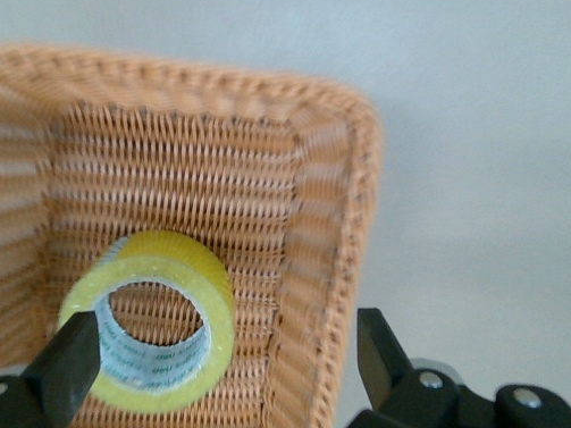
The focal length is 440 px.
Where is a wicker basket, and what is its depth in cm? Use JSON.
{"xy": [86, 149], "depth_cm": 29.8}
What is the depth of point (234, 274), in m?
0.317
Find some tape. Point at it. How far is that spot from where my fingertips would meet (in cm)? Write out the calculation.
Where the fingertips would meet: at (228, 317), depth ≈ 16.4 cm
Tape: at (144, 377), depth ≈ 28.9 cm
Forward = object depth − fingertip depth = 28.9 − 16.4 = 12.5 cm
Right of the fingertips ≈ -6.4 cm
Down from the fingertips ≈ 8.6 cm
Distance = √(forward² + right² + down²) = √(12.5² + (-6.4)² + 8.6²) = 16.5 cm
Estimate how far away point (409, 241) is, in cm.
32.3
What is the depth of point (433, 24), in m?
0.297
